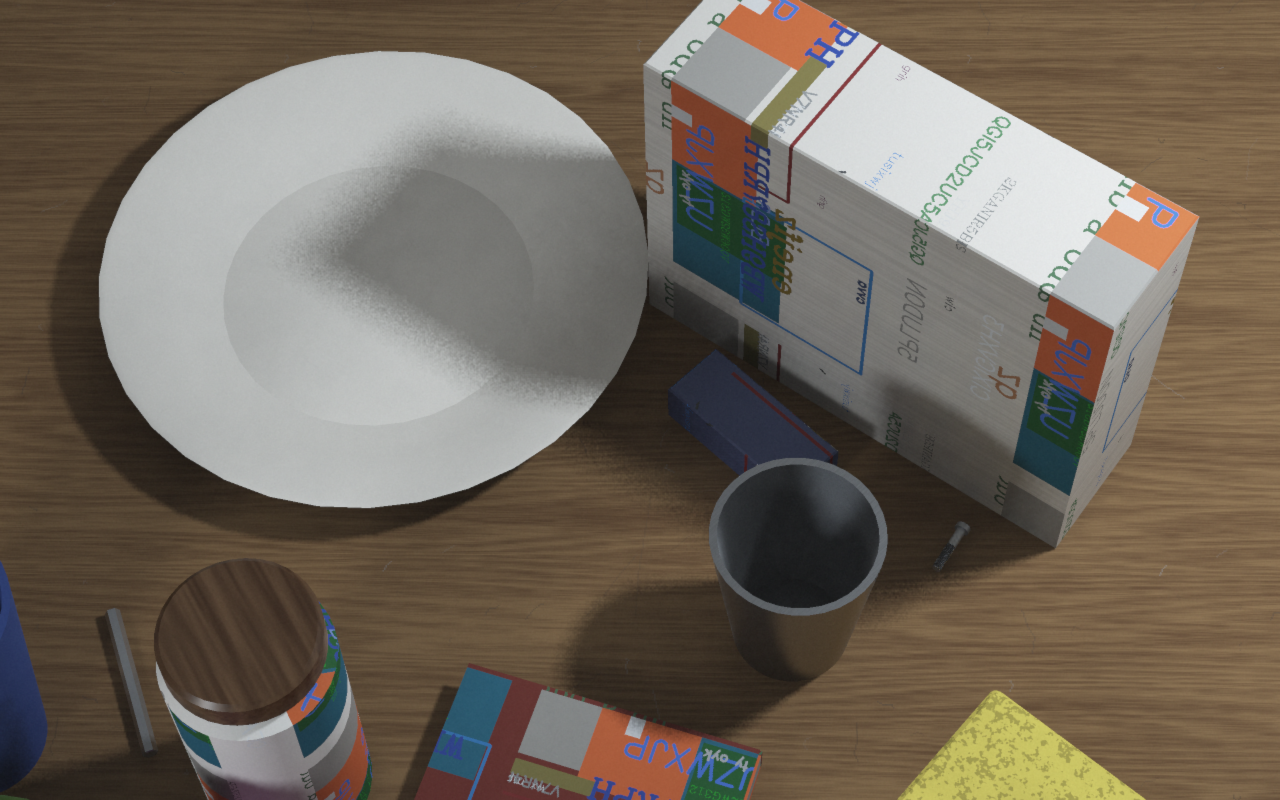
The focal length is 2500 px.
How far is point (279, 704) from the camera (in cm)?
84.3
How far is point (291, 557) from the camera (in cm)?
101.8
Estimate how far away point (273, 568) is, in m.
0.863
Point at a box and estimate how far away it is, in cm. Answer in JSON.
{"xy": [741, 418], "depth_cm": 102.3}
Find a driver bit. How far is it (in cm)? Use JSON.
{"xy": [131, 683], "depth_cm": 98.4}
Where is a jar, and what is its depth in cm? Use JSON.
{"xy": [260, 686], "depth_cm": 84.0}
